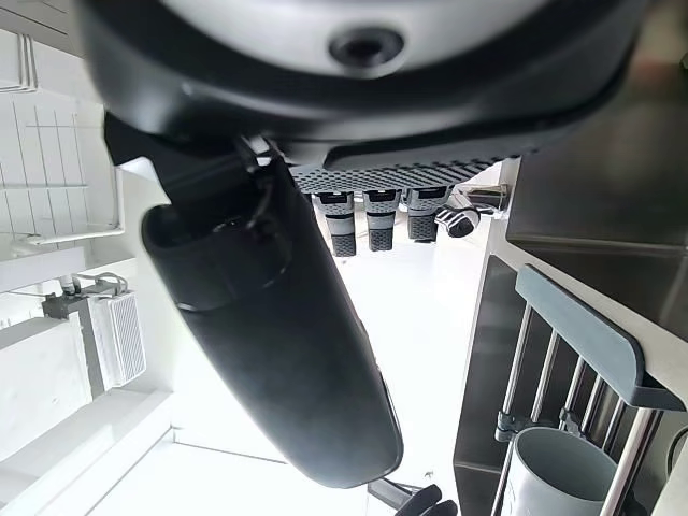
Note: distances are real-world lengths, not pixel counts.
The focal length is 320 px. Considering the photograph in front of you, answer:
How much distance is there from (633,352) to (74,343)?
2.02 m

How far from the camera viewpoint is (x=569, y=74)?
4.7 centimetres

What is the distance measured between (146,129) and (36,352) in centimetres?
188.4

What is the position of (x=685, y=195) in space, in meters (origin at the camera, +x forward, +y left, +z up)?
(0.313, -0.336, 0.074)

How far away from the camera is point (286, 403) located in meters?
0.07

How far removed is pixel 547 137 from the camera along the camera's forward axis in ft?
0.18

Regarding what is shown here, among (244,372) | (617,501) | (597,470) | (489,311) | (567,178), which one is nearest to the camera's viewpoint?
(244,372)

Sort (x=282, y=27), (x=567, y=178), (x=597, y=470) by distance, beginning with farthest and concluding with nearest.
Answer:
1. (x=567, y=178)
2. (x=597, y=470)
3. (x=282, y=27)

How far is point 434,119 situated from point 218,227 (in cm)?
3.8

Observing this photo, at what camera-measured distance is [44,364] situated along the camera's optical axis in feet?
4.66

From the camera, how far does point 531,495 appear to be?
249 mm

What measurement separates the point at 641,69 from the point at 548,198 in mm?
136

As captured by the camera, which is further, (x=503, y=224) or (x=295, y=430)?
(x=503, y=224)

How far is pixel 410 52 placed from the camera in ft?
0.14

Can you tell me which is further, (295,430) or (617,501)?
(617,501)

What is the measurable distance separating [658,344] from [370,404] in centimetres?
16.4

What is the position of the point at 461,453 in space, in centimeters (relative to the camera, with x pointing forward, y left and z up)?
(52.6, -19.2, -29.5)

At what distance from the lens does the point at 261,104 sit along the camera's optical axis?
0.150ft

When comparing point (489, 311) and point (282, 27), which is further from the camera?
point (489, 311)

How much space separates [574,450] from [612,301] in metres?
0.17

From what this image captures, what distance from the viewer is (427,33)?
40 millimetres

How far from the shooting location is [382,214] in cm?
16.4

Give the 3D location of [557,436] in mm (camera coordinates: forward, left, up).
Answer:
(285, -188, -146)
